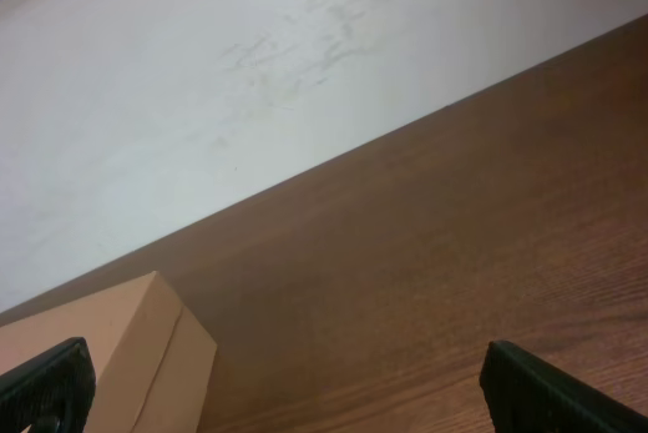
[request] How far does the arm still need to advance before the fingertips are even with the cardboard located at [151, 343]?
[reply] 0.155 m
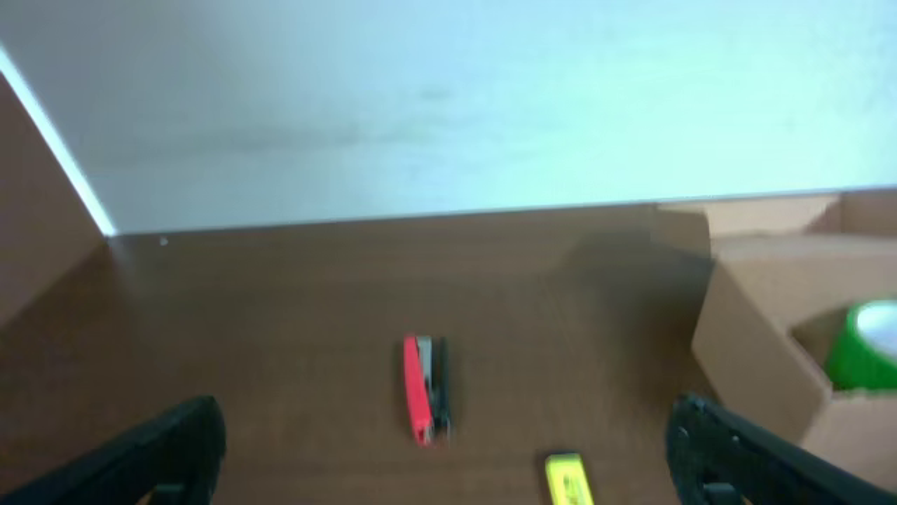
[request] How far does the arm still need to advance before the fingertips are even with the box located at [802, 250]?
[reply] 0.273 m
